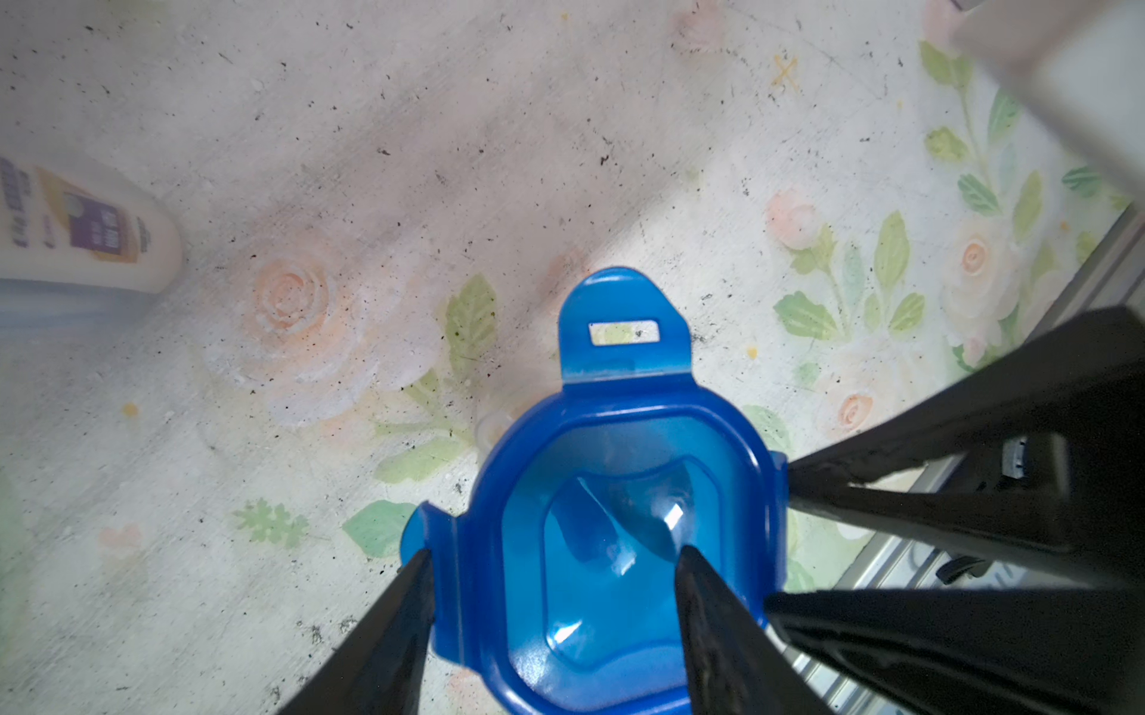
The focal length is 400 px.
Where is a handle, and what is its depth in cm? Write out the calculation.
Pixel: (650, 358)
Endpoints: (559, 328), (682, 317)
Size in pixels = sqrt((682 - 559)^2 + (328 - 317)^2) = 123 px
Real size: about 3.1 cm
Distance = focal length * real size / size in pixels = 400 * 3.1 / 123 = 10.1 cm
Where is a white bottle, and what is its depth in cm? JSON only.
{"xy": [89, 239], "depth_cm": 14.6}
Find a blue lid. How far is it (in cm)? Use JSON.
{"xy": [634, 468], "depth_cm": 10.2}
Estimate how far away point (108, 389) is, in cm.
19.3
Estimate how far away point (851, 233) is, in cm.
28.2
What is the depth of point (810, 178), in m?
0.273
